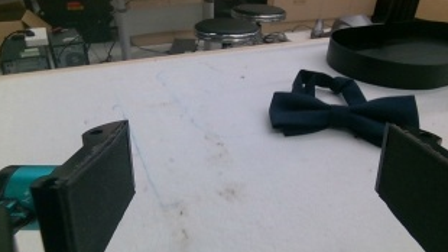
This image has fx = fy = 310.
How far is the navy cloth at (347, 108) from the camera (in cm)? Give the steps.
True size ~ 11.9 cm
Edge pixels: (271, 100), (417, 116)
Apparent size = sqrt((417 - 271)**2 + (116 - 100)**2) = 147 px
Distance from the camera = focal length * true size / apparent size = 310 * 11.9 / 147 = 25.1 cm
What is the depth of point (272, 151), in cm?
24.4
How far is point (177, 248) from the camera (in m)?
0.166
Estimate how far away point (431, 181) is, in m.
0.078
